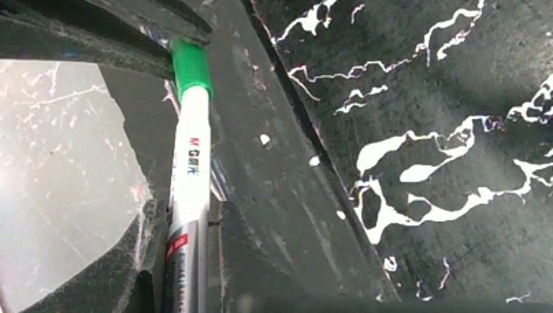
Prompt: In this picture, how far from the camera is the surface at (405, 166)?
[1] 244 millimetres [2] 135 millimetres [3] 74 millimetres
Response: 1

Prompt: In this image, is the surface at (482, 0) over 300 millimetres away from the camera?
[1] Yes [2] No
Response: 2

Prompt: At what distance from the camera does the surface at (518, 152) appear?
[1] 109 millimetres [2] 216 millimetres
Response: 2

